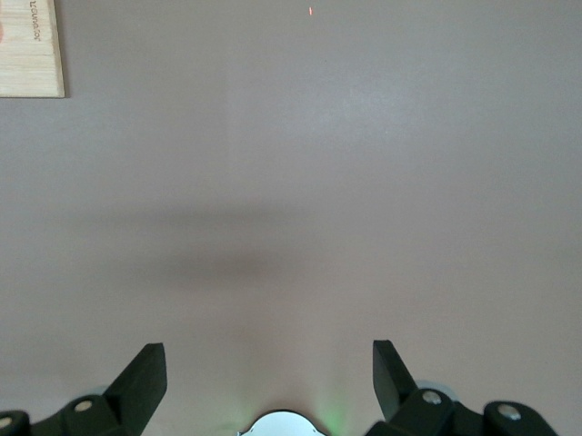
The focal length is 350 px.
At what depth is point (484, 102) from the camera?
0.585m

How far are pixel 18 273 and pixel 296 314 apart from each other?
0.530 metres

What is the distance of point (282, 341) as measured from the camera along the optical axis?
679 millimetres

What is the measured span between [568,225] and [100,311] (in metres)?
0.881

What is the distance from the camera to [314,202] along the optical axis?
2.045ft

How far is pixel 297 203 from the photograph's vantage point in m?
0.624

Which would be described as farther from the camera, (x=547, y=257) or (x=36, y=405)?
(x=36, y=405)

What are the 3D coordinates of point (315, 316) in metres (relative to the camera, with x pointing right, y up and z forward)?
(0.041, -0.184, 0.668)

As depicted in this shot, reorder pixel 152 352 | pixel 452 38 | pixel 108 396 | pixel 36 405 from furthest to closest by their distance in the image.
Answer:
pixel 36 405 > pixel 452 38 > pixel 152 352 > pixel 108 396

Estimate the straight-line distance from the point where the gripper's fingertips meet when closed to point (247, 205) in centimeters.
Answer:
47.5

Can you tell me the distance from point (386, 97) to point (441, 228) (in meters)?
0.249

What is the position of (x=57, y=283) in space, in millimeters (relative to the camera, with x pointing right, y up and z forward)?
(-447, -122, 662)

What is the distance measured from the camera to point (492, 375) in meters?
0.687

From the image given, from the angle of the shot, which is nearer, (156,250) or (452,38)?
(452,38)

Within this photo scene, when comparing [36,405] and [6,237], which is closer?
[6,237]

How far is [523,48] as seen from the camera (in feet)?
1.860

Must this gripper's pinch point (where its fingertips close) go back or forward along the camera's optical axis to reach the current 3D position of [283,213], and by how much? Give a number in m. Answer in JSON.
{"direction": "forward", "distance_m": 0.464}

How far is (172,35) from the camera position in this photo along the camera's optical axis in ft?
1.874

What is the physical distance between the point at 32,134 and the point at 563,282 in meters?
0.990

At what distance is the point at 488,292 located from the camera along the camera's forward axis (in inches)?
25.68

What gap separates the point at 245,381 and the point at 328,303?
9.19 inches

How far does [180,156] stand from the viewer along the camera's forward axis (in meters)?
0.610

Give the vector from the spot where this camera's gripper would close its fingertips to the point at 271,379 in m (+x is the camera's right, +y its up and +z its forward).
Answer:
(-0.033, -0.258, 0.532)

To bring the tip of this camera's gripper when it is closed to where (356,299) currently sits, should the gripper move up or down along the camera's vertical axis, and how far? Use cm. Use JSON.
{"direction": "down", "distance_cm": 9.0}

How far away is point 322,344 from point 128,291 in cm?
38.3

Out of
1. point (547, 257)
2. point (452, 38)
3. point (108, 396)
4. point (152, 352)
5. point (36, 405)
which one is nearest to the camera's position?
point (108, 396)

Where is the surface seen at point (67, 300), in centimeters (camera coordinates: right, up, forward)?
(-43.2, -15.5, 66.8)
